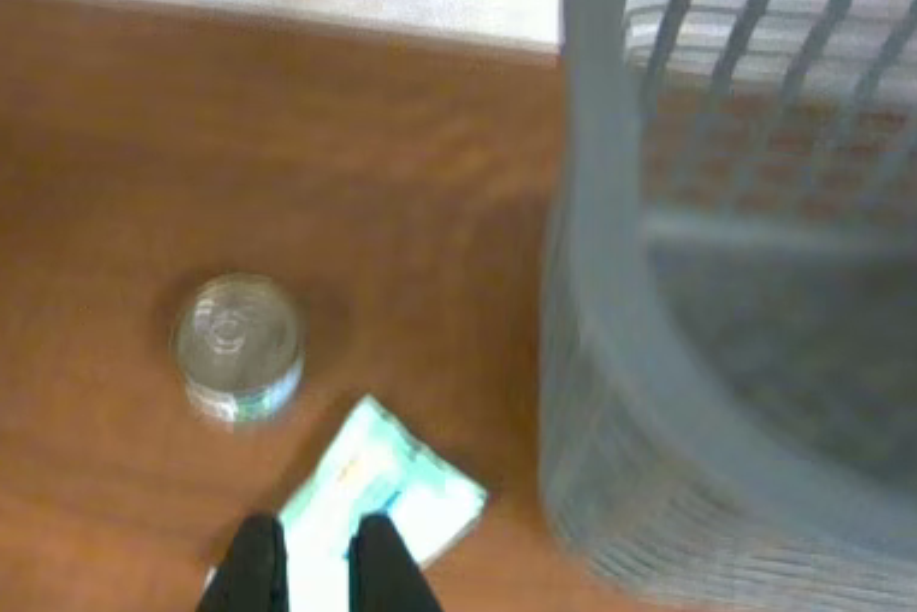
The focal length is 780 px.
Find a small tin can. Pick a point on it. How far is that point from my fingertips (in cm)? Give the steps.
Where the fingertips would meet: pixel (342, 555), depth ≈ 9.5 cm
Small tin can: pixel (239, 324), depth ≈ 44.8 cm
Forward = object depth - fingertip depth = 44.8 - 9.5 = 35.3 cm
Right of the fingertips ≈ -6.3 cm
Down from the fingertips ≈ -0.8 cm
Distance = √(forward² + right² + down²) = √(35.3² + (-6.3)² + (-0.8)²) = 35.9 cm
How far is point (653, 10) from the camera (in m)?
0.370
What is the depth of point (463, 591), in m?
0.403
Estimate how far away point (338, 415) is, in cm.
45.4
